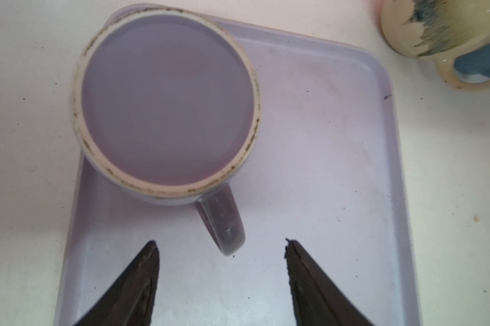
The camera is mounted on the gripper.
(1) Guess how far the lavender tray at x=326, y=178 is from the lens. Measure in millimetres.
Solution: 189 millimetres
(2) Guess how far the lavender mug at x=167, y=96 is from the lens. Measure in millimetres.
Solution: 86 millimetres
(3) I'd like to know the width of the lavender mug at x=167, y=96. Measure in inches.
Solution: 2.9 inches
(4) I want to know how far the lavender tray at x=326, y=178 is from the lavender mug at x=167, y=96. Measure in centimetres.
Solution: 16.3 centimetres
